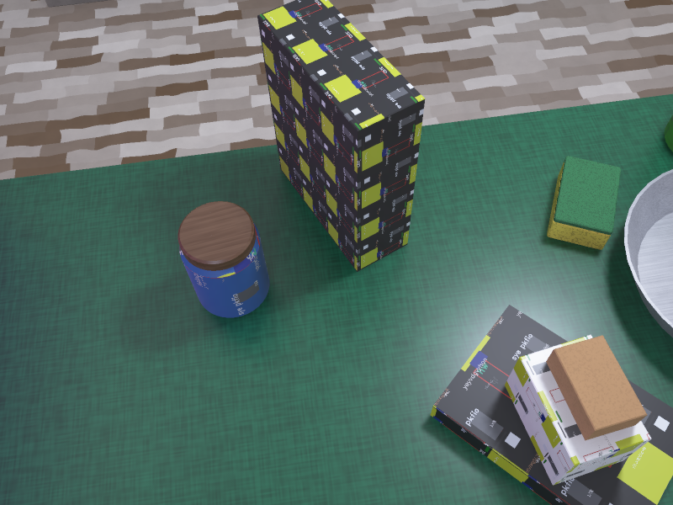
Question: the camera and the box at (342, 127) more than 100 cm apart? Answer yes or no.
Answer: No

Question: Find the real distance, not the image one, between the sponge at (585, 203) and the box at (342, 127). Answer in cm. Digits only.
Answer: 29

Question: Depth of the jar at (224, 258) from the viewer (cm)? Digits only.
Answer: 55

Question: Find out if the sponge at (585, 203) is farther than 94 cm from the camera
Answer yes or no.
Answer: No

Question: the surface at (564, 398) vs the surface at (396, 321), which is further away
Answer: surface at (396, 321)

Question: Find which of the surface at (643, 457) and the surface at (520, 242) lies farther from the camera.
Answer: surface at (520, 242)

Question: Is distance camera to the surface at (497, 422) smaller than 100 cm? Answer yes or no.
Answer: Yes

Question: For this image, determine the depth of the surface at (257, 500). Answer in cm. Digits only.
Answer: 54

